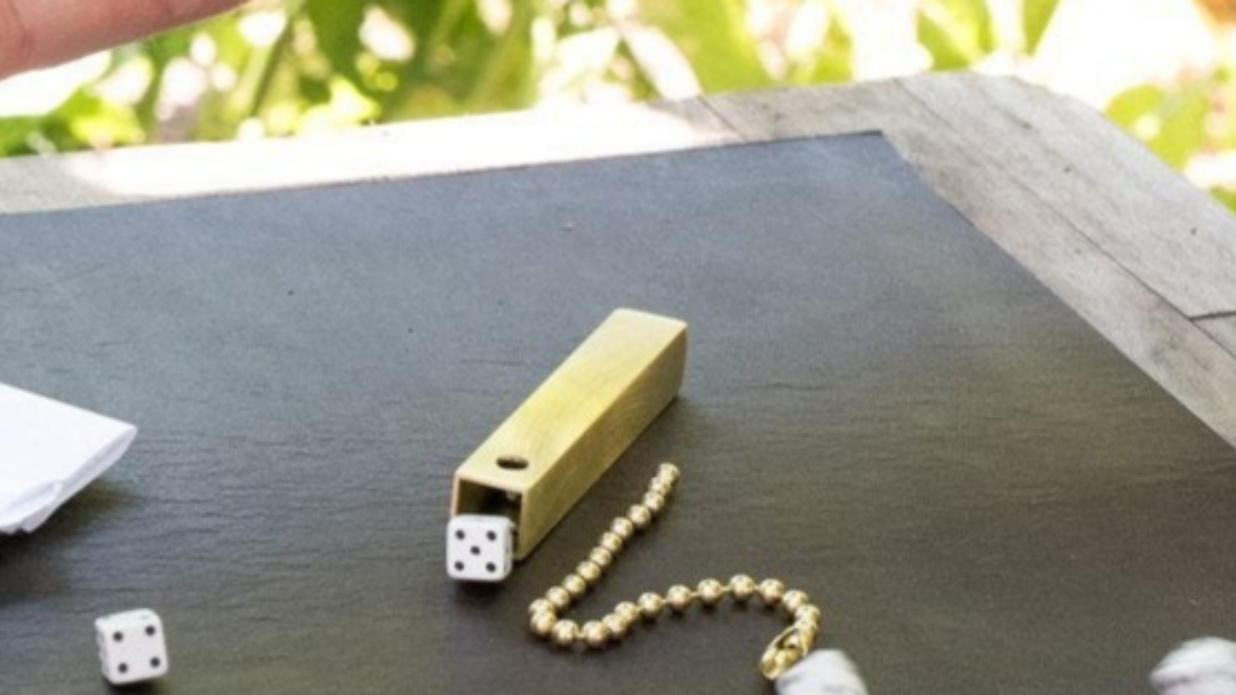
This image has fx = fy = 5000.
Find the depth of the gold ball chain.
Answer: Roughly 58.0 cm.
